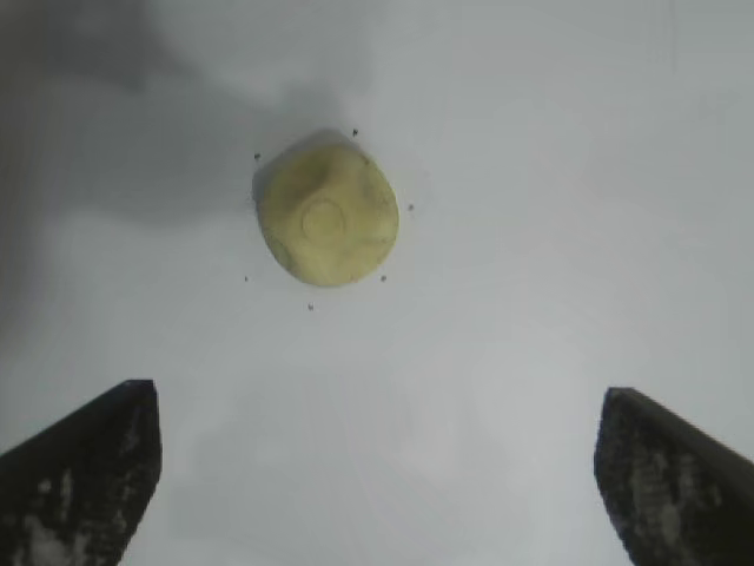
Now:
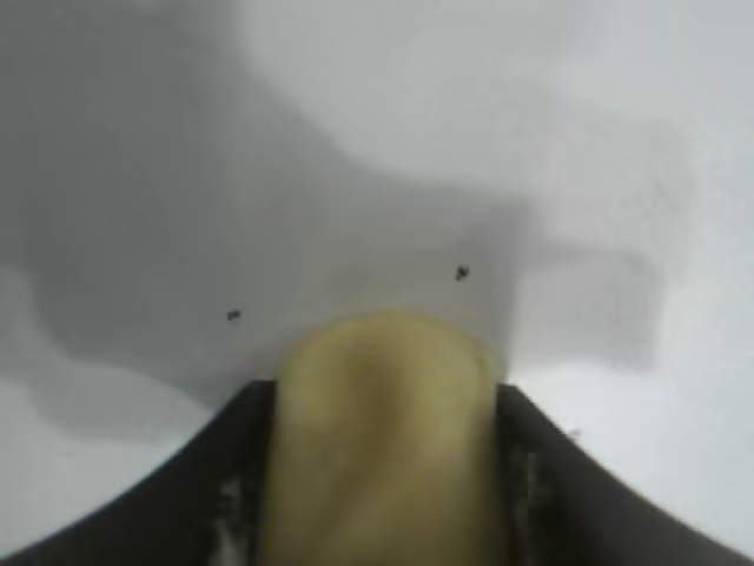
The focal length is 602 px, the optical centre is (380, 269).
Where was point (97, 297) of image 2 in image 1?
[198, 148]
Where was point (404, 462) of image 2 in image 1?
[332, 189]
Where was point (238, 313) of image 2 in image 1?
[261, 153]
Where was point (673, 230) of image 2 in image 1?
[449, 108]
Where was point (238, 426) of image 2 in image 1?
on the gripper
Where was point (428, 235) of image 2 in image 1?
[344, 115]
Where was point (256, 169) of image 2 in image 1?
[269, 88]
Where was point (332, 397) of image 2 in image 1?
[303, 174]
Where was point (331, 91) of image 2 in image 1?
[300, 54]
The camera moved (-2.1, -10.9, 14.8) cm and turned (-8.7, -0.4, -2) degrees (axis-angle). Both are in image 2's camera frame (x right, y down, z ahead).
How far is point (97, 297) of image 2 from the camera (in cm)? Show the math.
In image 1: (198, 148)
Lens distortion: small
With the camera's turn undone = (198, 148) rotated by (8.7, 0.4, 2) degrees = (201, 43)
Shift in y = 43 - 297 = -254 px
Pixels from centre = 43 - 269 = -226 px
Depth = (focal length × move down - pixels from centre × move ahead) / shift = (602 × (-10.9) - (-226) × 14.8) / (-254) = (-6561.8 - (-3344.8)) / (-254) = -3217 / (-254) = 12.7 cm
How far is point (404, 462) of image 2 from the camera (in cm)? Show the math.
In image 1: (332, 189)
Lens distortion: small
With the camera's turn undone = (332, 189) rotated by (8.7, 0.4, 2) degrees = (339, 92)
Shift in y = 92 - 462 = -370 px
Pixels from centre = 92 - 269 = -177 px
Depth = (focal length × move down - pixels from centre × move ahead) / shift = (602 × (-10.9) - (-177) × 14.8) / (-370) = (-6561.8 - (-2619.6)) / (-370) = -3942.2 / (-370) = 10.7 cm
